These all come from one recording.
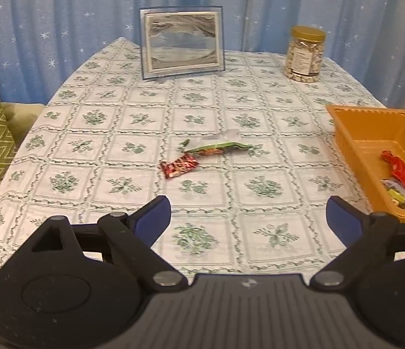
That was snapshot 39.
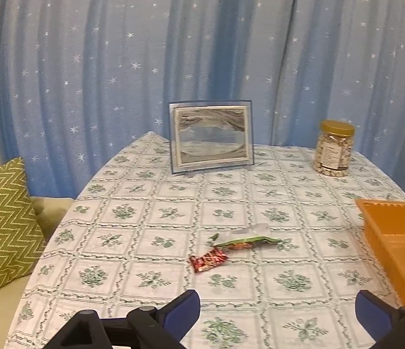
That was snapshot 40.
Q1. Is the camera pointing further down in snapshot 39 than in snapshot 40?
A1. Yes

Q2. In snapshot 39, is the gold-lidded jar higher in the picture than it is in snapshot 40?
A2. Yes

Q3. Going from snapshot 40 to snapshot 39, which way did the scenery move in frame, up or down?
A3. Up

